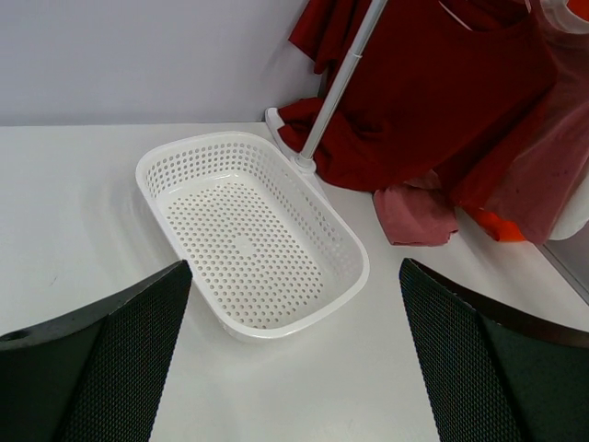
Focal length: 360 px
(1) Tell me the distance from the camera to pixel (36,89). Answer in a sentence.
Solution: The depth is 60.1 centimetres.
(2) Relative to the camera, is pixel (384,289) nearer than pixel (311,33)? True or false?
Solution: True
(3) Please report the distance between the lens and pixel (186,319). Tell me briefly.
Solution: Approximately 48.1 centimetres.
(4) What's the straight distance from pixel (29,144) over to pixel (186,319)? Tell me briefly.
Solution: About 42.3 centimetres.
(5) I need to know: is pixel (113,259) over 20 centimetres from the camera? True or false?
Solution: True
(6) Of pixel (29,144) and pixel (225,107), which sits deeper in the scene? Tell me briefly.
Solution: Pixel (225,107).
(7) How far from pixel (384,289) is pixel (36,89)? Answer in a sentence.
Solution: I'd say 67.6 centimetres.
